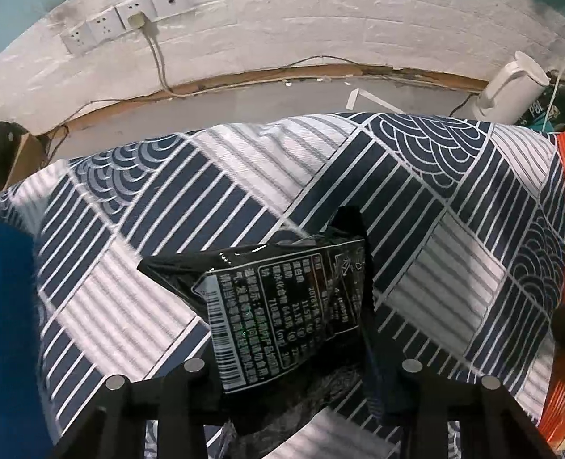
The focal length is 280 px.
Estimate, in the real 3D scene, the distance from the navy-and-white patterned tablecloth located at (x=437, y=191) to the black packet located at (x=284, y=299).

Roughly 135mm in a straight line.

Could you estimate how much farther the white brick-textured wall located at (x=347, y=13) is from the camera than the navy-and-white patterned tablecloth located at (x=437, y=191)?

About 312mm further away.

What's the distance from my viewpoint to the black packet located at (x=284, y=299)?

Close to 72mm.

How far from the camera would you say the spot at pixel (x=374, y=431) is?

126mm.

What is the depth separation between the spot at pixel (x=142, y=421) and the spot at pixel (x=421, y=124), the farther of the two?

The spot at pixel (x=421, y=124) sits 95mm further back.

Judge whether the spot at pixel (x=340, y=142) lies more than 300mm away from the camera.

nope

